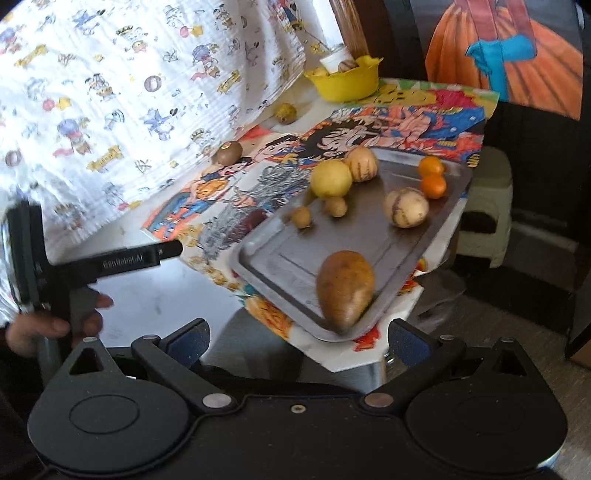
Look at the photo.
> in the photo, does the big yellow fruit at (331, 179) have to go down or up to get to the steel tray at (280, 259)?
Down.
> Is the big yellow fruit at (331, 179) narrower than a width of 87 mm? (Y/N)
Y.
